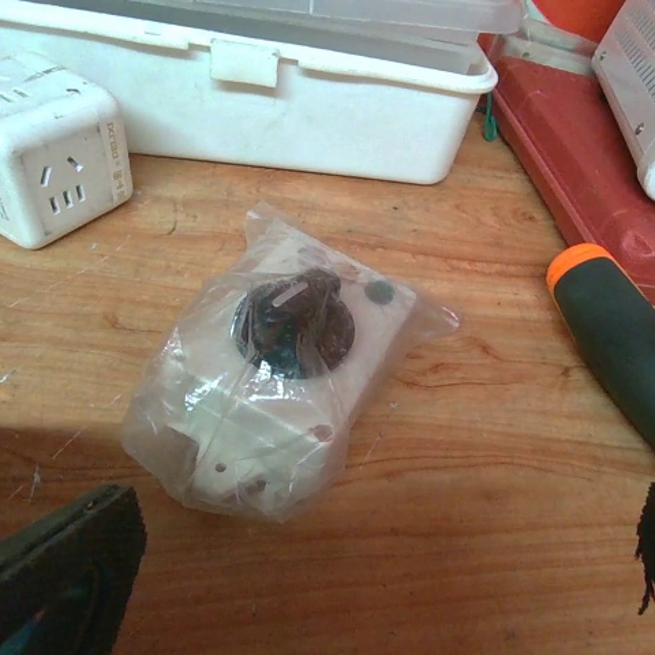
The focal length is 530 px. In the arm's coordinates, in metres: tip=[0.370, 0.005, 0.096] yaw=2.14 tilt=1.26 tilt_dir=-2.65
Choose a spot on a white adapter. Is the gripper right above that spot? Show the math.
White adapter: pixel (40, 139)
Going straight down, the gripper lands at: (327, 635)
Gap right in the picture ~ -0.133 m
Gap up in the picture ~ 0.145 m
Picture right, in the arm's axes = (cos(yaw), sin(yaw)) = (cos(2.14), sin(2.14)) = (-0.539, 0.842)
Picture up, in the arm's axes = (-sin(yaw), cos(yaw)) = (-0.842, -0.539)
Move = gap right * picture right + gap up * picture up = -0.133 * (-0.539, 0.842) + 0.145 * (-0.842, -0.539) = (-0.050, -0.190) m
New position = tip + move = (0.370, 0.005) + (-0.050, -0.190) = (0.320, -0.185) m
Length of the move = sqrt((-0.050)**2 + (-0.190)**2) = 0.196 m
Lined up (within 0.02 m)? 0.196 >= 0.02, so no
